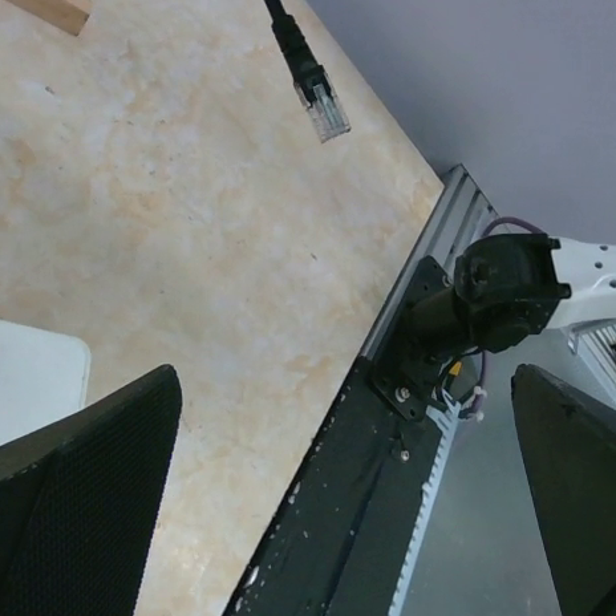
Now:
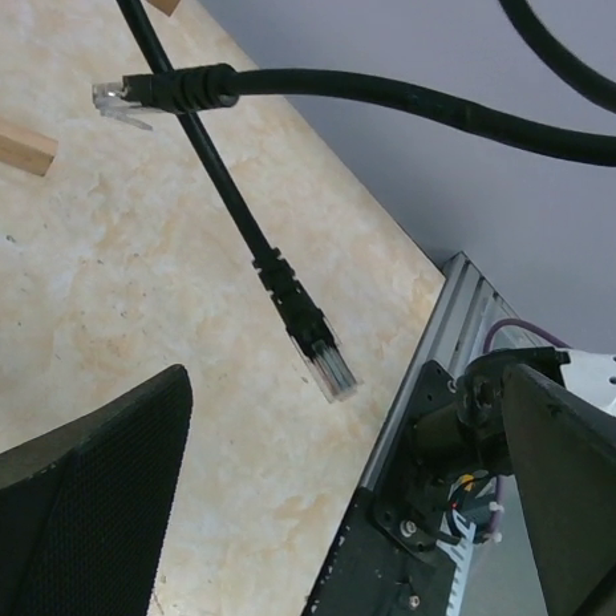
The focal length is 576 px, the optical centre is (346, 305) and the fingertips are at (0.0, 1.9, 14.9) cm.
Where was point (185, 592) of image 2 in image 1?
[208, 418]
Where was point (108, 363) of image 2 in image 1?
[139, 213]
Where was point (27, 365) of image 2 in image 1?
[68, 205]
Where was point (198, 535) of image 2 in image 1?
[219, 374]
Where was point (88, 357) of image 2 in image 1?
[121, 206]
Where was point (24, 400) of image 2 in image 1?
[67, 234]
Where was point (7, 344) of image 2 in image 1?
[50, 184]
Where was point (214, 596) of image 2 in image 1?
[232, 425]
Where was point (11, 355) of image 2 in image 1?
[54, 193]
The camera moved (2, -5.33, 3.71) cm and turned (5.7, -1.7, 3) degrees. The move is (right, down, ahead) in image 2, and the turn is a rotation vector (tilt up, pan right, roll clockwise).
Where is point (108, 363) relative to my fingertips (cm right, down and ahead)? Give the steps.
Match in image 1: (139, 213)
Lens distortion: small
Without the rotation = (139, 213) rotated by (-5.7, 1.7, -3) degrees = (157, 282)
Parallax in y = 282 - 363 = -81 px
Pixels from centre = 282 - 305 = -23 px
Depth = (focal length * move down - pixels from centre * move ahead) / parallax = (576 * (-5.33) - (-23) * 3.71) / (-81) = (-3070.08 - (-85.33)) / (-81) = -2984.75 / (-81) = 36.8 cm
Right of the camera = (x - centre x) * depth / focal length = (108 - 346) * 36.8 / 576 = -15.2 cm
Down from the camera = (y - centre y) * depth / focal length = (363 - 305) * 36.8 / 576 = 3.7 cm
From the fingertips = (right, down, depth) - fingertips = (-15.2, 3.7, 36.8) - (0.0, 1.9, 14.9) = (-15.2, 1.8, 21.9) cm
Between the fingers? no
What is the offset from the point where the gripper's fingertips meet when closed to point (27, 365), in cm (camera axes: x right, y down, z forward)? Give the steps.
Match in image 1: (68, 205)
Lens distortion: small
Without the rotation = (68, 205) rotated by (-5.7, 1.7, -3) degrees = (88, 278)
Parallax in y = 278 - 365 = -87 px
Pixels from centre = 278 - 305 = -27 px
Depth = (focal length * move down - pixels from centre * move ahead) / parallax = (576 * (-5.33) - (-27) * 3.71) / (-87) = (-3070.08 - (-100.17)) / (-87) = -2969.91 / (-87) = 34.1 cm
Right of the camera ~ -19.1 cm
Down from the camera ~ 3.6 cm
From the fingertips = (right, down, depth) - fingertips = (-19.1, 3.6, 34.1) - (0.0, 1.9, 14.9) = (-19.1, 1.7, 19.2) cm
Between the fingers? no
